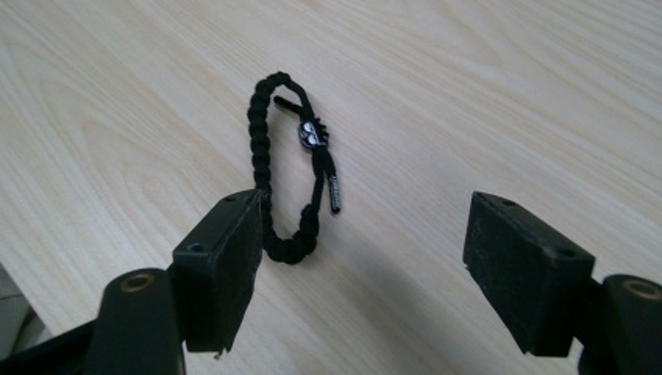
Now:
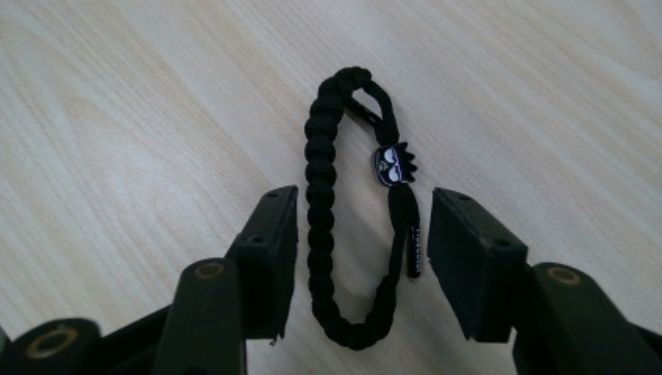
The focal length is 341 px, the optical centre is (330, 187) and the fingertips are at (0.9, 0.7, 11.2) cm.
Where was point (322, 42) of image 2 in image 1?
[261, 67]
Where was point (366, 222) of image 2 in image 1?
[298, 179]
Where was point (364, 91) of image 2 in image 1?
[286, 87]
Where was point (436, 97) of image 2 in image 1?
[343, 92]
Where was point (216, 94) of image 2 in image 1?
[189, 108]
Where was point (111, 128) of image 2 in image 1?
[115, 139]
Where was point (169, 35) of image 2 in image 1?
[157, 75]
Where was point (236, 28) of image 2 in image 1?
[203, 66]
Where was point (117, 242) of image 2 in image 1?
[115, 217]
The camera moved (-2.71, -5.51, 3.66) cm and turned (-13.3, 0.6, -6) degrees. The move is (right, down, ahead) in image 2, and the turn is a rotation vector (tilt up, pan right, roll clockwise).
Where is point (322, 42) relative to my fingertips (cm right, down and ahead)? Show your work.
Same point in image 1: (261, 67)
Lens distortion: small
Corrected for the turn = (261, 67) rotated by (13.3, -0.6, 6) degrees = (268, -40)
Shift in y = -40 − 42 = -82 px
Pixels from centre = -40 − 187 = -227 px
Depth = (focal length × move down − pixels from centre × move ahead) / shift = (341 × (-5.51) − (-227) × 3.66) / (-82) = (-1878.91 − (-830.82)) / (-82) = -1048.09 / (-82) = 12.8 cm
Right of the camera = (x − centre x) × depth / focal length = (322 − 330) × 12.8 / 341 = -0.3 cm
Down from the camera = (y − centre y) × depth / focal length = (42 − 187) × 12.8 / 341 = -5.4 cm
From the fingertips = (right, down, depth) − fingertips = (-0.3, -5.4, 12.8) − (0.9, 0.7, 11.2) = (-1.2, -6.1, 1.6) cm
Between the fingers? no
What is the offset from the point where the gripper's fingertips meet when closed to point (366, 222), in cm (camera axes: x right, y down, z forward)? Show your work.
Same point in image 1: (298, 179)
Lens distortion: small
Corrected for the turn = (298, 179) rotated by (13.3, -0.6, 6) degrees = (299, 94)
Shift in y = 94 − 222 = -128 px
Pixels from centre = 94 − 187 = -93 px
Depth = (focal length × move down − pixels from centre × move ahead) / shift = (341 × (-5.51) − (-93) × 3.66) / (-128) = (-1878.91 − (-340.38)) / (-128) = -1538.53 / (-128) = 12.0 cm
Right of the camera = (x − centre x) × depth / focal length = (366 − 330) × 12.0 / 341 = 1.3 cm
Down from the camera = (y − centre y) × depth / focal length = (222 − 187) × 12.0 / 341 = 1.2 cm
From the fingertips = (right, down, depth) − fingertips = (1.3, 1.2, 12.0) − (0.9, 0.7, 11.2) = (0.4, 0.5, 0.8) cm
Between the fingers? maybe
